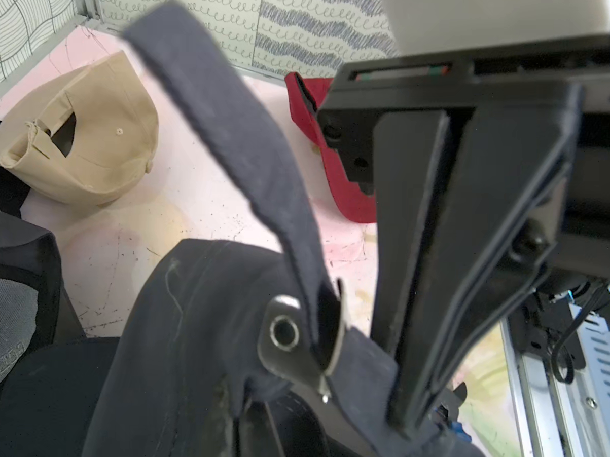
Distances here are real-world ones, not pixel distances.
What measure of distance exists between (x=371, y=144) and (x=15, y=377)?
11.43 inches

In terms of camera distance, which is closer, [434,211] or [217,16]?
[434,211]

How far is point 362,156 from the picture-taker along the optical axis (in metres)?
0.144

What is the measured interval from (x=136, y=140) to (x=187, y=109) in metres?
0.425

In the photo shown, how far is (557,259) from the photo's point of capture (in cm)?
13.6

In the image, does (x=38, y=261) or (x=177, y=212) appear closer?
(x=38, y=261)

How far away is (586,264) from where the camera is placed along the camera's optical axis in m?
0.132

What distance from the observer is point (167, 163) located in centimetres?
43.3

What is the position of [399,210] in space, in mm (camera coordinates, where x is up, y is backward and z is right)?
(5, -104, 25)

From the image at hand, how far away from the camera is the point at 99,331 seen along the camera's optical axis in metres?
0.314

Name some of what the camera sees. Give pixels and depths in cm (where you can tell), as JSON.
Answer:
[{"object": "beige cap", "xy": [85, 137], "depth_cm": 37.7}, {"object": "loose strap", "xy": [231, 131]}]

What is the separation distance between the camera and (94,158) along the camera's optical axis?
15.06 inches

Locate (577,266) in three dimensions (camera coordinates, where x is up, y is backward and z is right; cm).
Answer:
(-1.1, -13.5, 8.8)

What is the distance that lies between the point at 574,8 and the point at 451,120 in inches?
1.36

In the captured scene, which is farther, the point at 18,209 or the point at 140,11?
the point at 140,11

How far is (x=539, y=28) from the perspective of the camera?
0.341 ft

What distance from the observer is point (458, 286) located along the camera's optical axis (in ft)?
0.306

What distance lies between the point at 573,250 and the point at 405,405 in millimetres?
80
